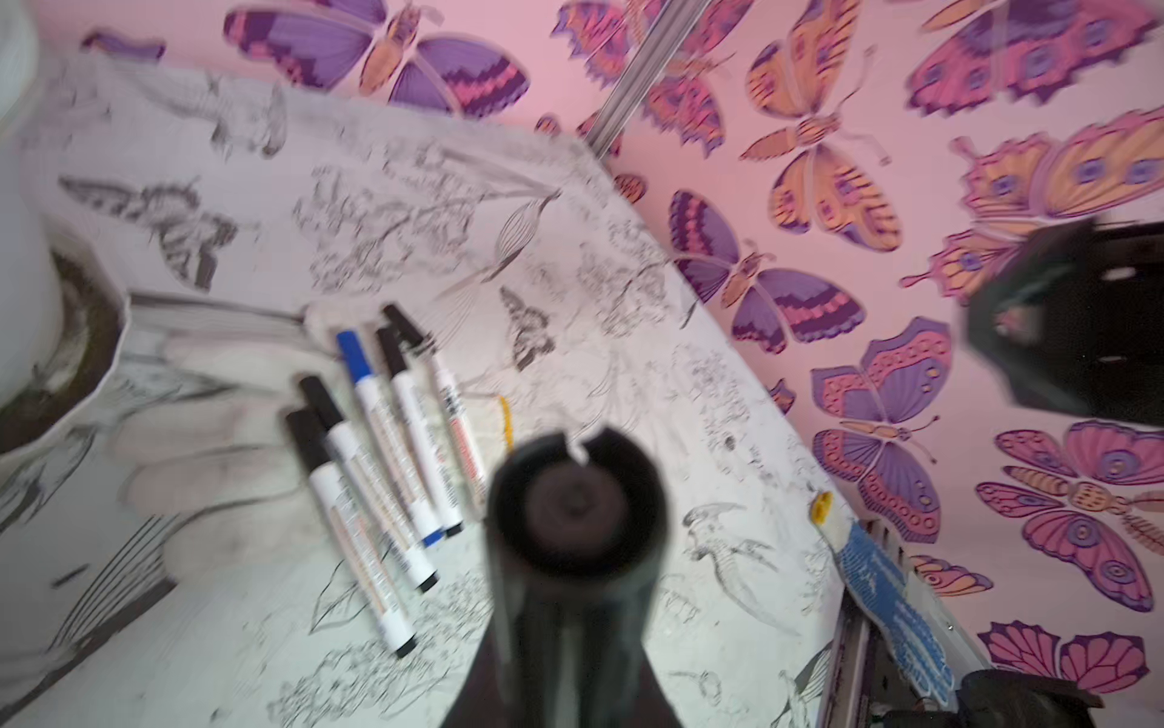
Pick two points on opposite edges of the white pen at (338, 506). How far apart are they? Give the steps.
Physical size ≈ 13.8 cm
Edges: (294, 411), (406, 654)
Size in pixels = √((406 − 294)² + (654 − 411)²) = 268 px
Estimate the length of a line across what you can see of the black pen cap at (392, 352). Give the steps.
Physical size ≈ 3.3 cm
Edges: (384, 327), (399, 372)
Size in pixels = √((399 − 384)² + (372 − 327)²) = 47 px
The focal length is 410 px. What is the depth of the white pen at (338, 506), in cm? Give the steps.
Distance from the camera = focal length × physical size ÷ size in pixels = 410 × 13.8 ÷ 268 = 21.1 cm
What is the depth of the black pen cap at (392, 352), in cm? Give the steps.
Distance from the camera = focal length × physical size ÷ size in pixels = 410 × 3.3 ÷ 47 = 28.8 cm
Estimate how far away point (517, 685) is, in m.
0.045
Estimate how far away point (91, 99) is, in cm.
27.3
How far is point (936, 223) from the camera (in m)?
0.491
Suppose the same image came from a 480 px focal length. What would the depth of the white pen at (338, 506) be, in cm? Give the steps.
Distance from the camera = focal length × physical size ÷ size in pixels = 480 × 13.8 ÷ 268 = 24.7 cm
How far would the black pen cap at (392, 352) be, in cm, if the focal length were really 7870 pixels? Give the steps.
Distance from the camera = focal length × physical size ÷ size in pixels = 7870 × 3.3 ÷ 47 = 552.6 cm
